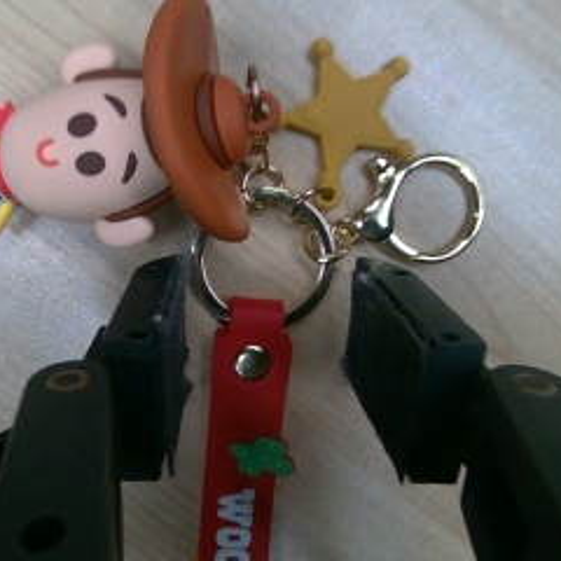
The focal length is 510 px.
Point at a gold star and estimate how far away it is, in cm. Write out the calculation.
Position in the image: (344, 111)
Endpoints: (281, 127), (386, 121)
Apparent size = √((386 − 281)² + (127 − 121)²) = 105 px
Actual size ≈ 2.2 cm
Depth = focal length × actual size / apparent size = 510 × 2.2 / 105 = 10.7 cm
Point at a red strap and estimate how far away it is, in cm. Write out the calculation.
Position in the image: (246, 410)
Endpoints: (209, 427), (279, 433)
Apparent size = √((279 − 209)² + (433 − 427)²) = 70 px
Actual size ≈ 1.5 cm
Depth = focal length × actual size / apparent size = 510 × 1.5 / 70 = 10.9 cm
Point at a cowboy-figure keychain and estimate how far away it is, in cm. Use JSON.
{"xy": [82, 146], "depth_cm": 9.0}
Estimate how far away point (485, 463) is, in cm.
6.6
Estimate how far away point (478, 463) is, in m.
0.068
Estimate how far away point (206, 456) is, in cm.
11.3
